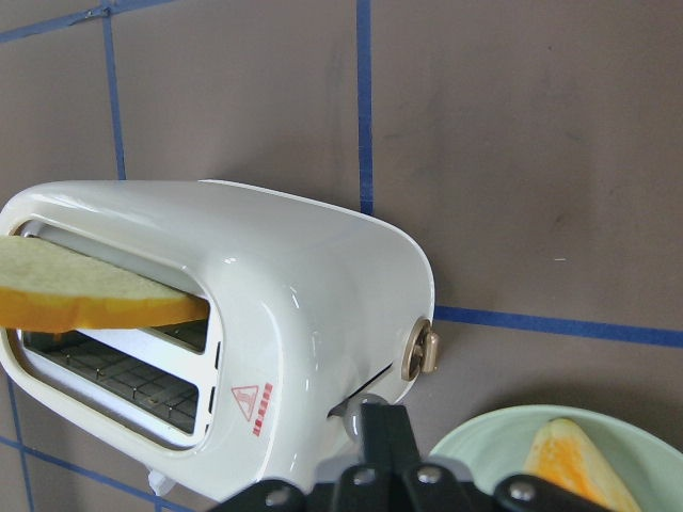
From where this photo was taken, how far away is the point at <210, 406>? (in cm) 22.5cm
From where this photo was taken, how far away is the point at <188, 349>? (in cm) 22.9cm
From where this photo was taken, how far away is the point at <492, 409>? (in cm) 33.5cm
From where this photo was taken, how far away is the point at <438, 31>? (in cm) 30.8cm
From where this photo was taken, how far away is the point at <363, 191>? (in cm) 35.0cm
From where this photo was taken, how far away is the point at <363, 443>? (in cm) 13.1cm
